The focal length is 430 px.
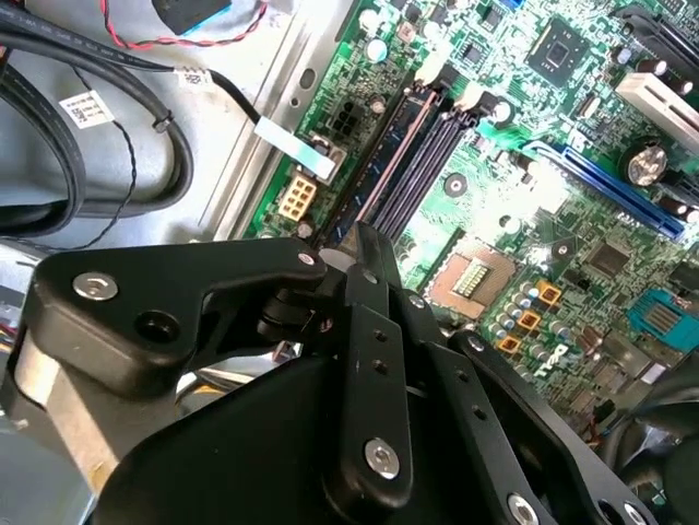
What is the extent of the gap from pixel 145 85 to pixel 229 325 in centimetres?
14.1

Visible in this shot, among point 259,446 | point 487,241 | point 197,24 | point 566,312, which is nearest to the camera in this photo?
point 259,446

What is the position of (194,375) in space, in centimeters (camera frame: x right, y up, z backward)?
(-8.5, -6.3, -23.9)

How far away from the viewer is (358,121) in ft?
0.60

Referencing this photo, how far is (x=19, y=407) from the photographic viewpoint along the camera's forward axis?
7.1 centimetres

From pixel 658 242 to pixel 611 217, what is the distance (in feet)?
0.12

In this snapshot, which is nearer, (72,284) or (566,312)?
(72,284)

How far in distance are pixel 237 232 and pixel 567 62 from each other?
175 mm

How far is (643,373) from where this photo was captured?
239mm

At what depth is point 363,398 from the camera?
71mm

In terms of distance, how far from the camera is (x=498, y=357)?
118 millimetres

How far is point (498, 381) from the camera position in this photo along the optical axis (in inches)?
4.11

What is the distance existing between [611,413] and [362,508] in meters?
0.26

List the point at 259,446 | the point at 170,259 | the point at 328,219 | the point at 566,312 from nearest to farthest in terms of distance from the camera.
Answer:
the point at 259,446 < the point at 170,259 < the point at 328,219 < the point at 566,312

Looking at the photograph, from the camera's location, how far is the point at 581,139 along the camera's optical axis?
211mm

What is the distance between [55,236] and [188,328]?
0.18m

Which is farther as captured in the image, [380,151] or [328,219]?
[328,219]

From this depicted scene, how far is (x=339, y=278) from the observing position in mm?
120

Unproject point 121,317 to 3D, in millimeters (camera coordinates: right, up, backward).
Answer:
(-35, -9, -66)

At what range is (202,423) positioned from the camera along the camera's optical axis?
63 millimetres

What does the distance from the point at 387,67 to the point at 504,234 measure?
0.342 feet

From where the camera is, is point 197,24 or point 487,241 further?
point 487,241

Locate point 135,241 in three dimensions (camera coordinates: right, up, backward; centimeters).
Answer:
(-10.8, 1.0, -21.8)
